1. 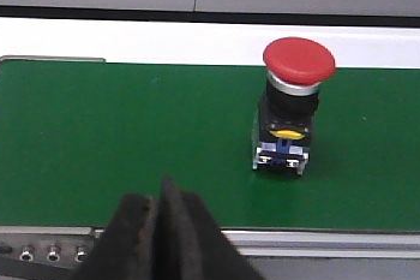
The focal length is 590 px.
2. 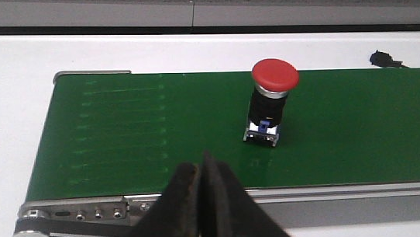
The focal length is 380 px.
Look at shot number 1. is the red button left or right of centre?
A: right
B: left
A
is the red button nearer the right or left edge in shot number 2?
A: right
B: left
A
